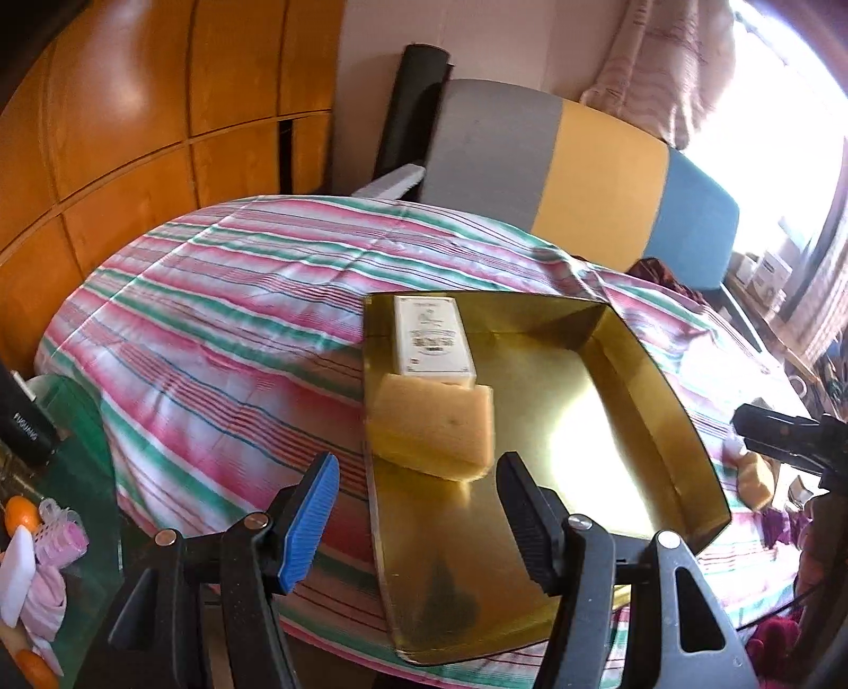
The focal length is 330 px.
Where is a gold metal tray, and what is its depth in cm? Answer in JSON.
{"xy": [587, 410], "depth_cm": 27.7}
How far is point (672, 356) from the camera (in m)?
0.355
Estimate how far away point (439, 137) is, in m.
0.822
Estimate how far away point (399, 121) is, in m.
0.856
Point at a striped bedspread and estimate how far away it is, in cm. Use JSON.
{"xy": [213, 341], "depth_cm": 28.5}
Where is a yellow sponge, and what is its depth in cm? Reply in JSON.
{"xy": [437, 429], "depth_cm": 18.8}
